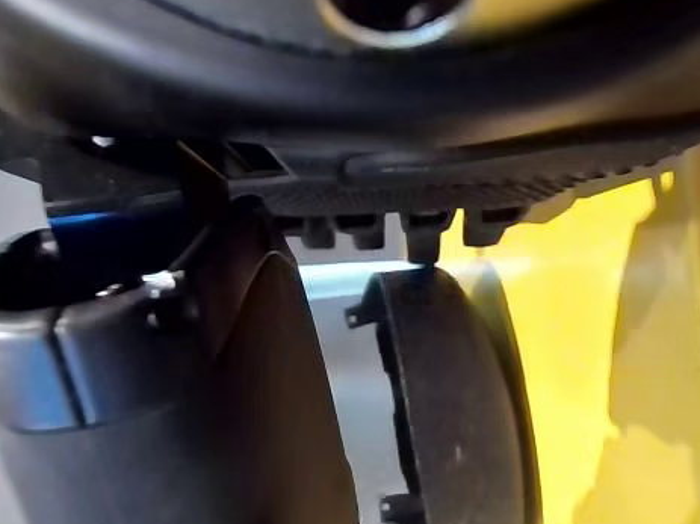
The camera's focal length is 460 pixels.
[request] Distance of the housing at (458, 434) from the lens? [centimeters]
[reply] around 16.3 centimeters
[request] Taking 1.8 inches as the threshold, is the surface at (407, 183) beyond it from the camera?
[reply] yes
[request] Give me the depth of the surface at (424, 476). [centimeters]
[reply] around 16.1 centimeters
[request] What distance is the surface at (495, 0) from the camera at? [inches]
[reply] around 1.9 inches
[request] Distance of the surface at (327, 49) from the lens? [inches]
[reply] around 2.0 inches
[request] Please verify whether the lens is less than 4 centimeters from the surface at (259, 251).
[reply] no
